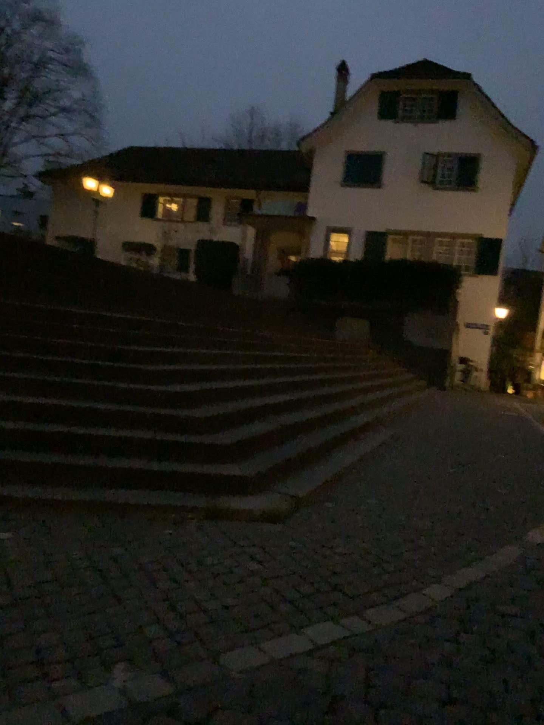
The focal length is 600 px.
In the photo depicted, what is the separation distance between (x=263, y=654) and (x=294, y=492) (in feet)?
6.70

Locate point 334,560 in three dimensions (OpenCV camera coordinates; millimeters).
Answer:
(372, 1212, 3553)

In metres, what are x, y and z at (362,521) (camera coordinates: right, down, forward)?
(0.65, 1.18, 4.29)

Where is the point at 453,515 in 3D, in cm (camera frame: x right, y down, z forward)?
(140, 124, 464)

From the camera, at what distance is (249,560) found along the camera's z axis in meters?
3.38

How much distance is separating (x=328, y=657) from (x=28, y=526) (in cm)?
193

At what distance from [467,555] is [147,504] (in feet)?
6.91

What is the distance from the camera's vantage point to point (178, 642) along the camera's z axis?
8.22 ft

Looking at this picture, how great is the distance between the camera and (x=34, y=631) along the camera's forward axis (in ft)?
8.05

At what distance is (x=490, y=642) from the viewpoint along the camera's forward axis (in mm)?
2760

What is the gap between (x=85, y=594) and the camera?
2.80 meters

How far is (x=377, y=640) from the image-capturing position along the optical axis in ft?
8.93

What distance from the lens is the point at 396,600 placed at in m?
3.16

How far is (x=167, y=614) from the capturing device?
2711 mm

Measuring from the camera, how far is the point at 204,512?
4004mm
